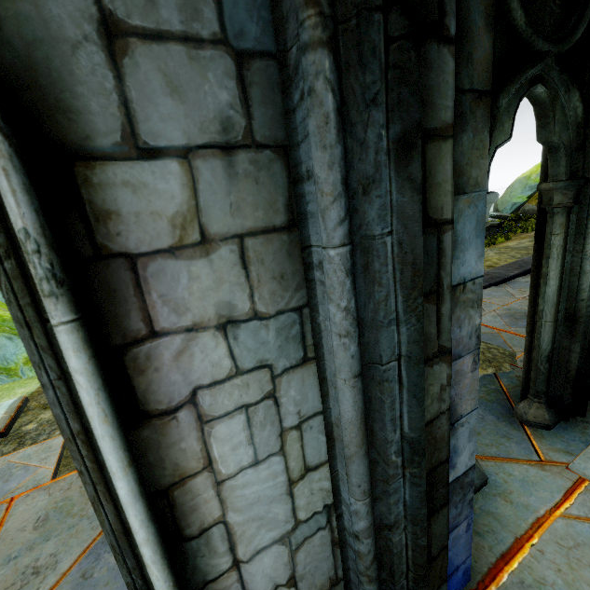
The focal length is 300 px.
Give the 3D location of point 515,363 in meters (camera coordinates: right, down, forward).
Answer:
(2.89, 0.89, 3.88)

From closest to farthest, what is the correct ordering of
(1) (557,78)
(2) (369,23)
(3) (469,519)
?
(2) (369,23) < (3) (469,519) < (1) (557,78)

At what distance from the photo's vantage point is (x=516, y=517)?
2.09 metres

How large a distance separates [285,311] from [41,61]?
77 centimetres

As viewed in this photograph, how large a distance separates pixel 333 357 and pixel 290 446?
0.34 meters

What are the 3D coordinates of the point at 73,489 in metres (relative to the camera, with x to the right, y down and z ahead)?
(-2.12, 1.86, 2.85)

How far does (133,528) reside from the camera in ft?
2.61

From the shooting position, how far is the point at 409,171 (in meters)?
0.85

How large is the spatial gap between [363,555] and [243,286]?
1.24 m

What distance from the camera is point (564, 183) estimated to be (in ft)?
7.31

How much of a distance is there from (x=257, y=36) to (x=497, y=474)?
3.20 m

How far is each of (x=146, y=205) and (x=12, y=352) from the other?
335 inches

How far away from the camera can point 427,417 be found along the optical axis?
1191 mm

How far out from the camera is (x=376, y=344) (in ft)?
3.36

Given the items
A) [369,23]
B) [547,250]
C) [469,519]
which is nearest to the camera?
[369,23]

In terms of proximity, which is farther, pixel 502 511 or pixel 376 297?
pixel 502 511

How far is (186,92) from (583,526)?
3245 mm

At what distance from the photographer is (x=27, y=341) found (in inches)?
28.1

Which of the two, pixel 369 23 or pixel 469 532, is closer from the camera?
pixel 369 23

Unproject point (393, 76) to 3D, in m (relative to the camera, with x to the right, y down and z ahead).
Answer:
(0.26, -0.58, 0.80)

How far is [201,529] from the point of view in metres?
0.93

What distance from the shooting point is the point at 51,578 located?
83.5 inches

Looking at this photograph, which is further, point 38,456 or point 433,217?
point 38,456
